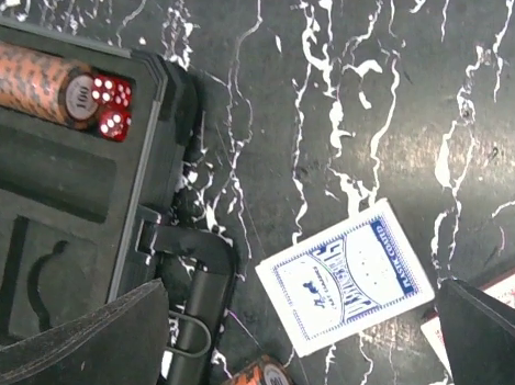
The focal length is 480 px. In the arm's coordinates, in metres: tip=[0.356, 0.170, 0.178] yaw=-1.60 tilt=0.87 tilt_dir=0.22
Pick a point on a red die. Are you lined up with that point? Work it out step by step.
Red die: pixel (113, 117)
Spot straight below the gripper: (370, 247)
Offset right in the picture: about -0.155 m
Offset up in the picture: about 0.080 m
Picture right, in the arm's axes = (cos(yaw), sin(yaw)) = (cos(-1.60), sin(-1.60)) = (-0.029, -1.000)
Picture up, in the arm's axes = (-sin(yaw), cos(yaw)) = (1.000, -0.029)
Move = offset right * picture right + offset up * picture up = -0.155 * (-0.029, -1.000) + 0.080 * (1.000, -0.029) = (0.084, 0.153) m
Target = tip + move = (0.356, 0.170) + (0.084, 0.153) = (0.440, 0.323) m
Distance to move = sqrt(0.084^2 + 0.153^2) = 0.175 m
Lined up (within 0.02 m)? 0.175 >= 0.02, so no
